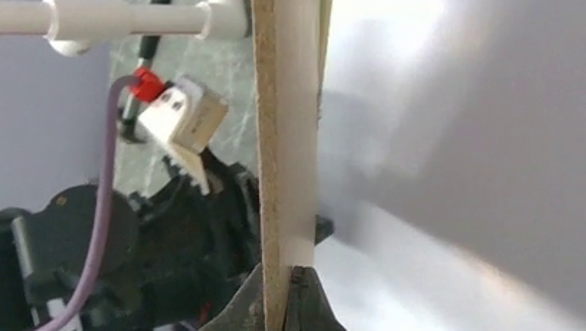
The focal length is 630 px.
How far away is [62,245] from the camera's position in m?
0.357

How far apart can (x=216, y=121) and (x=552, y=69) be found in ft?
0.711

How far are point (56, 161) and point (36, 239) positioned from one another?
0.546 metres

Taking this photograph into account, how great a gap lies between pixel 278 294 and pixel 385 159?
376 millimetres

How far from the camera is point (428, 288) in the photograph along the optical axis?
17.91 inches

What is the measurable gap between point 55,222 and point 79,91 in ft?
1.777

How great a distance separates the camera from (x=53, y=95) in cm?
84.4

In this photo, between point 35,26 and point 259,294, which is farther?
point 35,26

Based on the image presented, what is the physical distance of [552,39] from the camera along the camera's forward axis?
1.216 feet

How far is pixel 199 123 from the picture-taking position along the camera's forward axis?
42.0 cm

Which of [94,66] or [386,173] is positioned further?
[94,66]

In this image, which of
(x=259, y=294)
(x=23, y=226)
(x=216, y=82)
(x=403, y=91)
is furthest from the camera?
(x=216, y=82)

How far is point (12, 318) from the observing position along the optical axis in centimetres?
39.4

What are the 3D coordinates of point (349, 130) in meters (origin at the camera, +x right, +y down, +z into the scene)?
(0.046, -0.028, 0.507)

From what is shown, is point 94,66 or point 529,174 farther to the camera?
point 94,66

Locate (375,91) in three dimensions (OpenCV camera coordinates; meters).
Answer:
(0.063, -0.057, 0.484)

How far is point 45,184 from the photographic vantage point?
86.5cm

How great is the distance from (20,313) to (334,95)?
0.284 m

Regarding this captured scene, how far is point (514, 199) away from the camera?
39.6 cm

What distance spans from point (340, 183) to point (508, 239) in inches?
6.27

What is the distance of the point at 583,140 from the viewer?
0.359 meters

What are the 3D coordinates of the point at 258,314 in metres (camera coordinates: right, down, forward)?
(-0.006, 0.025, 0.105)

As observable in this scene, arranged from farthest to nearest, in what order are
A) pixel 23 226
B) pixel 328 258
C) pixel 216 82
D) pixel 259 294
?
pixel 216 82, pixel 328 258, pixel 23 226, pixel 259 294
